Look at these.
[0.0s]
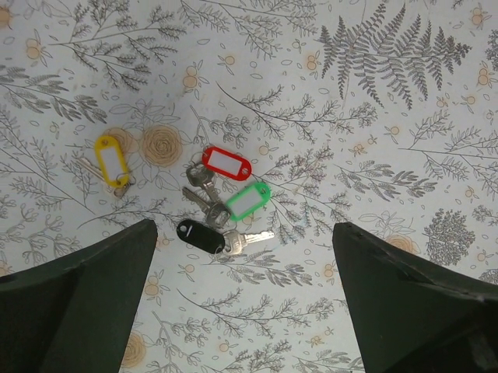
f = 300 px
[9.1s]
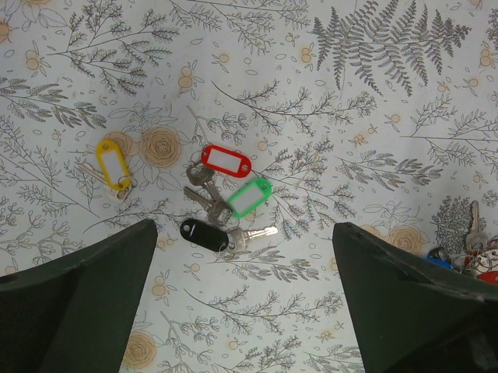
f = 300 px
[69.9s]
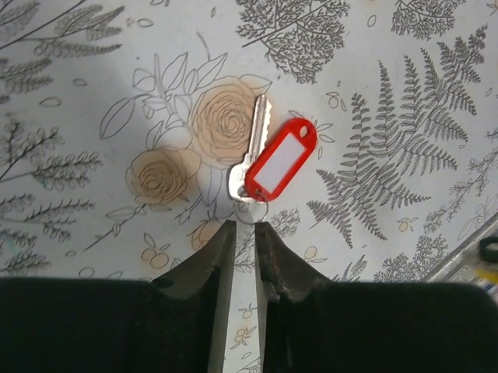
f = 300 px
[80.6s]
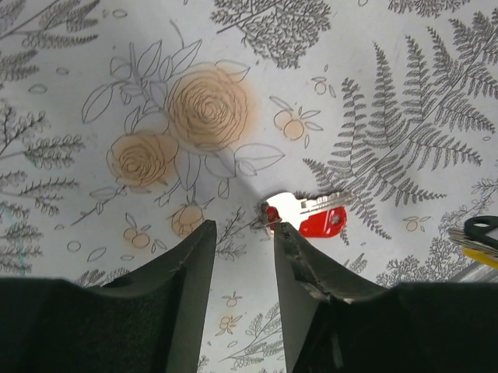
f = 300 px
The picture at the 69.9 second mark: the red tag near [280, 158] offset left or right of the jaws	right: 2 centimeters
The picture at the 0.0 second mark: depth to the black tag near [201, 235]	29 centimeters
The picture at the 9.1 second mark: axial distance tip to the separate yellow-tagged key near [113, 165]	12 centimeters
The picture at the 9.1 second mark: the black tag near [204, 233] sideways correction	left: 4 centimeters
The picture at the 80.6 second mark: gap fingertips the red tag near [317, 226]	5 centimeters
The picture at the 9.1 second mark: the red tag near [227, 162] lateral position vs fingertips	left: 2 centimeters
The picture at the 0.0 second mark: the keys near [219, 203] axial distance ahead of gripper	9 centimeters
